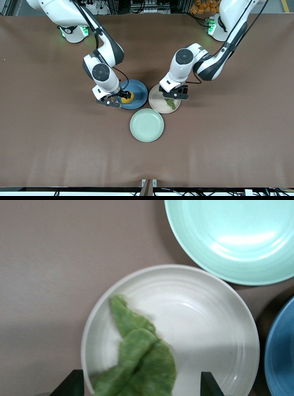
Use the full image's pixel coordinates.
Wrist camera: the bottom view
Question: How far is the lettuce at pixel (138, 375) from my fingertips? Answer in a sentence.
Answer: The lettuce at pixel (138, 375) sits 0.073 m from the gripper's fingertips.

